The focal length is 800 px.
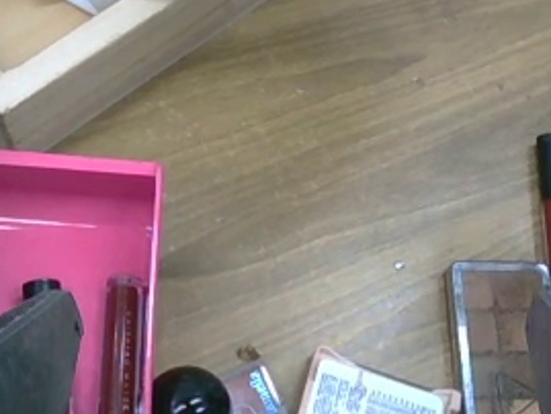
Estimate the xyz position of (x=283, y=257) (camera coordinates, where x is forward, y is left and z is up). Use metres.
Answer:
(0.386, -0.004, -0.024)

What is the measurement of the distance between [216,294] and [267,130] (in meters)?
0.09

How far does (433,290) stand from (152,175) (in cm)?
16.4

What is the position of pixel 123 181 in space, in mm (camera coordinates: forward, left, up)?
(290, 53, 9)

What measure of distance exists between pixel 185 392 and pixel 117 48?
0.570 ft

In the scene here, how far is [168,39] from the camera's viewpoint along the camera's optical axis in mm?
398

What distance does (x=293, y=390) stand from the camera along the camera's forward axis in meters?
0.36

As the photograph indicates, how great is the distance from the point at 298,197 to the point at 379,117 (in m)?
0.07

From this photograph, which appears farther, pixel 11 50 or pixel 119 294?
pixel 11 50

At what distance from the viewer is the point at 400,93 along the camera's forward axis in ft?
1.41

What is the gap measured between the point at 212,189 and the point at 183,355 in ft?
0.27

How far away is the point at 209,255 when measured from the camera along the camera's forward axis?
382mm

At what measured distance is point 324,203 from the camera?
399mm

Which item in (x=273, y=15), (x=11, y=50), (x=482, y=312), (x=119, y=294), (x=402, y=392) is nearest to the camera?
(x=119, y=294)

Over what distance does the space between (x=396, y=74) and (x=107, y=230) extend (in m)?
0.20

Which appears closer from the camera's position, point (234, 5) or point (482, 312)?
point (482, 312)

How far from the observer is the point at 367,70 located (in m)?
0.43

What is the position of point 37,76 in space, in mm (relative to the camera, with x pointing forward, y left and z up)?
(350, 101, 55)

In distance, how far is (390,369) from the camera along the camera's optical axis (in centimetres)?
37.0

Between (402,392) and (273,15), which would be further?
(273,15)

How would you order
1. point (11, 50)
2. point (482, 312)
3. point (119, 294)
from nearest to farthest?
1. point (119, 294)
2. point (482, 312)
3. point (11, 50)

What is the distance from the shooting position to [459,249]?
0.40 meters

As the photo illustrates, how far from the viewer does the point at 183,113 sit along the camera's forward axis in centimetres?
41.0
